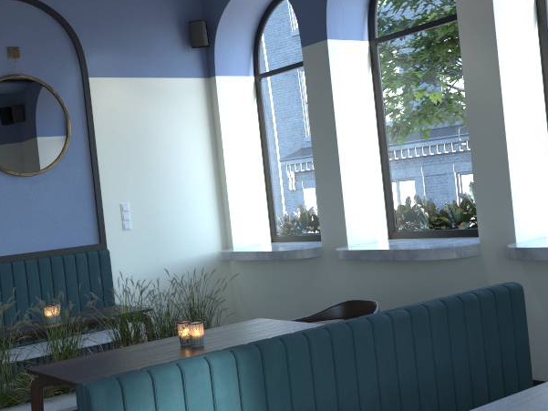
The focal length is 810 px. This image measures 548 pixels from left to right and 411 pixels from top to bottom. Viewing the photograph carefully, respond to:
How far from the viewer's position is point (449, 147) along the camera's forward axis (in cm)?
632

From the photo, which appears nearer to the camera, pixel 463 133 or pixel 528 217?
pixel 528 217

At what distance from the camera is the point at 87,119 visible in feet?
23.2

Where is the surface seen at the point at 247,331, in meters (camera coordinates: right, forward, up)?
(-0.14, 4.35, -0.68)

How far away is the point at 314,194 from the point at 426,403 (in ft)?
14.4

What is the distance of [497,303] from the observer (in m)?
3.66

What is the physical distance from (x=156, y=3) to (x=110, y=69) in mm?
840

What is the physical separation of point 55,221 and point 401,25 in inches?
131

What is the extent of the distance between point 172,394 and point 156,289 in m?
4.89

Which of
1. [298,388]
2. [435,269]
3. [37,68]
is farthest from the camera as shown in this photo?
[37,68]

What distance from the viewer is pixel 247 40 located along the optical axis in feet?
26.3

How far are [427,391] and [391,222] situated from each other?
3573mm

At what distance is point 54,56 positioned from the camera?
6.93 meters

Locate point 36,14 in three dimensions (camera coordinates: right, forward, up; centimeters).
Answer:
(-203, 685, 164)

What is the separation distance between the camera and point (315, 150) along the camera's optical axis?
6.80 m

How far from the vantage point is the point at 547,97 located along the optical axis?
18.4 feet

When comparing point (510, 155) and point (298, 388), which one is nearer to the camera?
point (298, 388)

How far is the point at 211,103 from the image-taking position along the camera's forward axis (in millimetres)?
7922

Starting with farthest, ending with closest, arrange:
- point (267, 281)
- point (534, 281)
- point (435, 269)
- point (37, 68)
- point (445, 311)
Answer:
point (267, 281), point (37, 68), point (435, 269), point (534, 281), point (445, 311)

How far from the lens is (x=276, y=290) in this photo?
290 inches

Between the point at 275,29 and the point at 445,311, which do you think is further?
the point at 275,29

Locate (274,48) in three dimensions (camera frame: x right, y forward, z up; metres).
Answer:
(0.01, 7.88, 1.52)

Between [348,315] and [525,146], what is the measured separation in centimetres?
171
